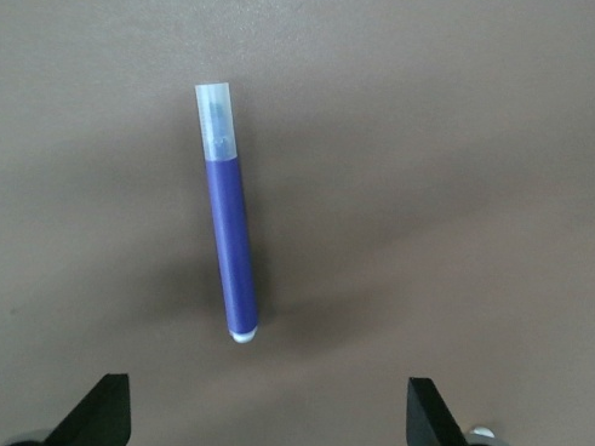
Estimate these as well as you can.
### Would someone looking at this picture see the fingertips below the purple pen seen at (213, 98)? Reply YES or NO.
YES

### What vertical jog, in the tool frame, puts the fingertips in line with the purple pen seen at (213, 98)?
4.3 in up

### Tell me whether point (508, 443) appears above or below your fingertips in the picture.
below

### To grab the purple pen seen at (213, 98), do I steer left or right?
left

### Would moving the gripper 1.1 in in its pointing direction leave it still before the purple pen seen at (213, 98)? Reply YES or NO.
YES

